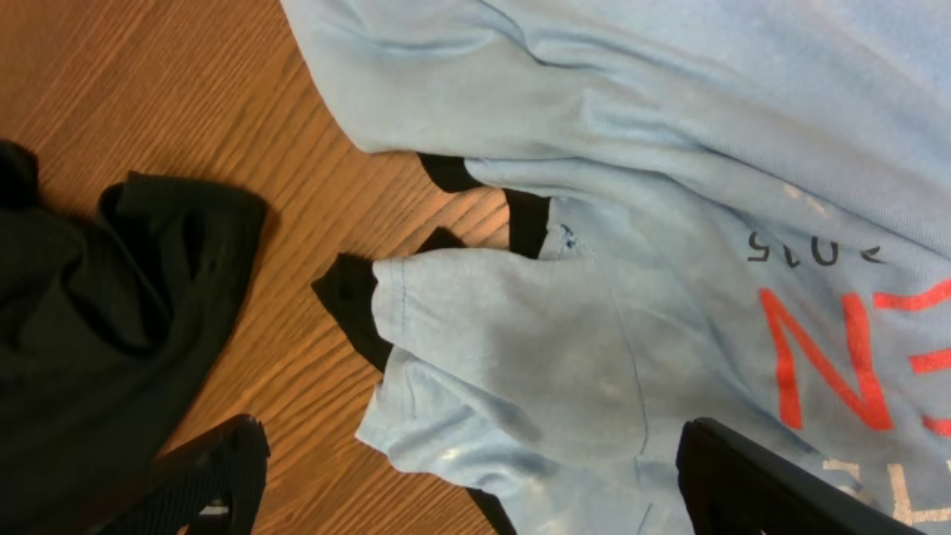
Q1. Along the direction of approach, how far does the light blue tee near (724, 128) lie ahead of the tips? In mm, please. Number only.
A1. 112

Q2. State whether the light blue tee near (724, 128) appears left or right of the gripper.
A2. right

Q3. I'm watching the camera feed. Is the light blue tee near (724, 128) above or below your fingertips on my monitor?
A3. above

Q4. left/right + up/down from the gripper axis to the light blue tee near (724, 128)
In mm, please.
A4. 93 right; 44 up

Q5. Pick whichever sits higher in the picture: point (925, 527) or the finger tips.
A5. the finger tips

